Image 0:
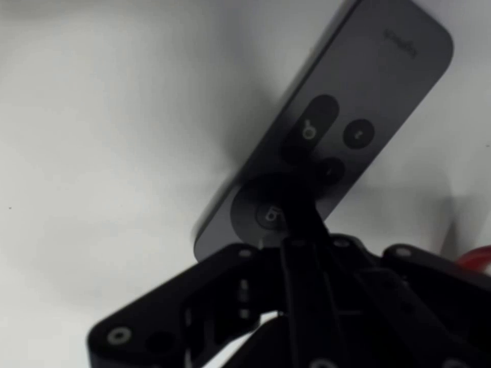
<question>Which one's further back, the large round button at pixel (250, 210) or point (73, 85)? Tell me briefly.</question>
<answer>Farther: the large round button at pixel (250, 210)</answer>
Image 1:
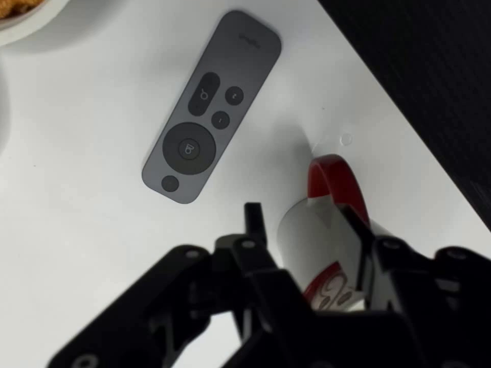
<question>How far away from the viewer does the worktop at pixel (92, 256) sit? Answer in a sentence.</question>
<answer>The depth is 30.2 centimeters.</answer>
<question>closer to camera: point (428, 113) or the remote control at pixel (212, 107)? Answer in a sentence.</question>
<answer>The remote control at pixel (212, 107) is in front.</answer>
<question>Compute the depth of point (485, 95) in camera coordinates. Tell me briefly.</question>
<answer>108.9 centimeters from the camera.</answer>
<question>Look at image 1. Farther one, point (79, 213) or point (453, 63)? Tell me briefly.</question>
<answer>Point (453, 63), I'd say.</answer>
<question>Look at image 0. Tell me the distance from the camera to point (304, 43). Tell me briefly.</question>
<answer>Approximately 15.1 centimeters.</answer>
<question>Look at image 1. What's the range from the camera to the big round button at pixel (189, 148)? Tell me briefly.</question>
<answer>Somewhere near 27.8 centimeters.</answer>
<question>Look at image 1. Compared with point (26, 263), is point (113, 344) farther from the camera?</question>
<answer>no</answer>
